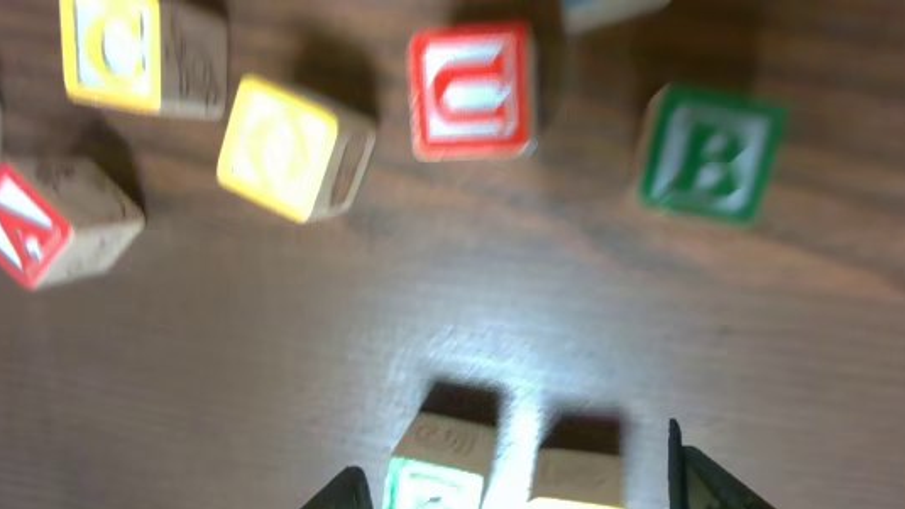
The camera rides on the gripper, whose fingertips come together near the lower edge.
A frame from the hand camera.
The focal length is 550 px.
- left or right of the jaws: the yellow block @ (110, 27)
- Easy: left.
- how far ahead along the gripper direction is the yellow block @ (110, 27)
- The yellow block @ (110, 27): 92 mm.
